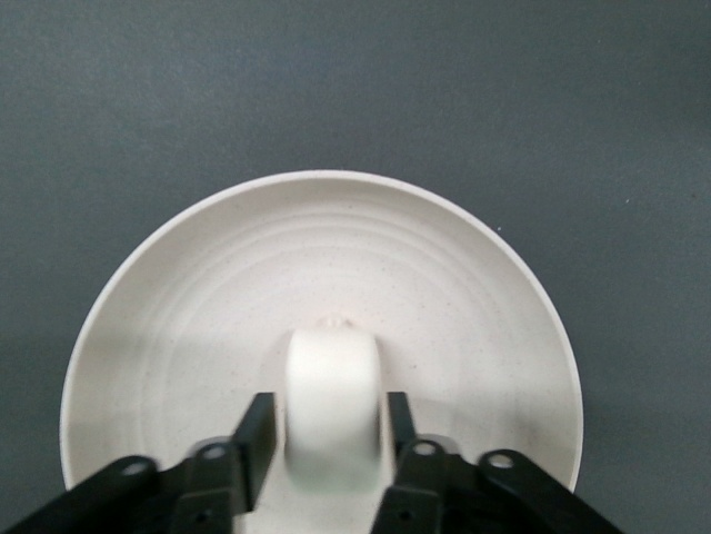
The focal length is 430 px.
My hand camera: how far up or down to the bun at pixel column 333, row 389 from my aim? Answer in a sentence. In the end effector frame, the vertical misalignment between the approach axis and the bun at pixel column 333, row 389 is 2.0 cm up.
